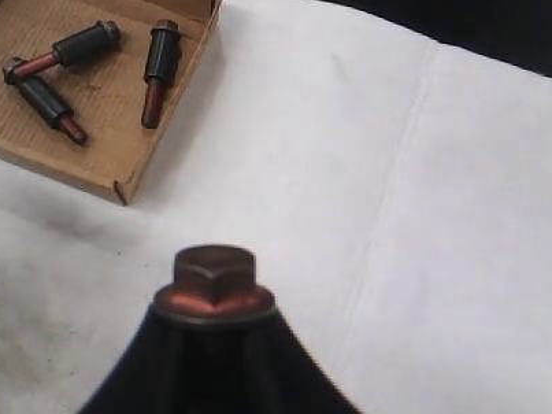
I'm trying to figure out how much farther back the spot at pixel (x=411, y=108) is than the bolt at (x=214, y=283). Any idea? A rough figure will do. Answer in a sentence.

Along the depth axis, the spot at pixel (x=411, y=108) lies beyond the bolt at (x=214, y=283) by 13 inches.

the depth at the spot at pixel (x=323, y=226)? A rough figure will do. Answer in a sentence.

Judging by eye, the spot at pixel (x=323, y=226) is 16 inches from the camera.

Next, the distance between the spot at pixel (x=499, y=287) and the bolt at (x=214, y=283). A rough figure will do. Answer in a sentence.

The distance separating the spot at pixel (x=499, y=287) and the bolt at (x=214, y=283) is roughly 13 inches.

